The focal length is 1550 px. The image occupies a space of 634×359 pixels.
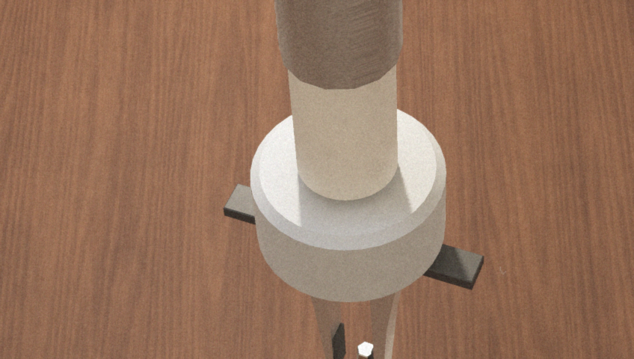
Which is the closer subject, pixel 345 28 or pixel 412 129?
pixel 345 28

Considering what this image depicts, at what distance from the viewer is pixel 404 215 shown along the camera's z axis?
23.79 inches

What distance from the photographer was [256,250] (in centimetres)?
94.0

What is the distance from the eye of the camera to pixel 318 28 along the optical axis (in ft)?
1.75

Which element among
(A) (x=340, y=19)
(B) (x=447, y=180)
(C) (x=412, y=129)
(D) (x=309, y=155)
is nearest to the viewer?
(A) (x=340, y=19)

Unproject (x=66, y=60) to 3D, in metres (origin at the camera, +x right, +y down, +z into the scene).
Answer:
(-0.162, -0.077, 1.001)

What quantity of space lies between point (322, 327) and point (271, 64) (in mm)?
327

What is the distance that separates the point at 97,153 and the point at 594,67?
32.5 cm

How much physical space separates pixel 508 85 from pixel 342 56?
47.0 centimetres

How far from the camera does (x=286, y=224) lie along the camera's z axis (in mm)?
606

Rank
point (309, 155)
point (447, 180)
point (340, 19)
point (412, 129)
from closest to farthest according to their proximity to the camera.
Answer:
point (340, 19)
point (309, 155)
point (412, 129)
point (447, 180)

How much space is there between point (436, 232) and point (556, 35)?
1.386 ft

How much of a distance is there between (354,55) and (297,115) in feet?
0.16

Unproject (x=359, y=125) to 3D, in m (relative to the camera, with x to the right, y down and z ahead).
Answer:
(0.016, -0.020, 0.574)

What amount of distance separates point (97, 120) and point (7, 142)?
0.06 m

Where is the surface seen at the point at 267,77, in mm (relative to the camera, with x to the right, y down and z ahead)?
(-32, -66, 998)

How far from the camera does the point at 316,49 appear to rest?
54.2 centimetres

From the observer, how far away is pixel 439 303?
36.43 inches

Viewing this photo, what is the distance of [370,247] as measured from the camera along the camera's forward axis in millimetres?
600

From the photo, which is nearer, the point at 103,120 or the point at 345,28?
the point at 345,28

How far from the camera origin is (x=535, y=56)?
1009mm

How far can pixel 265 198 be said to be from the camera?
0.61 m
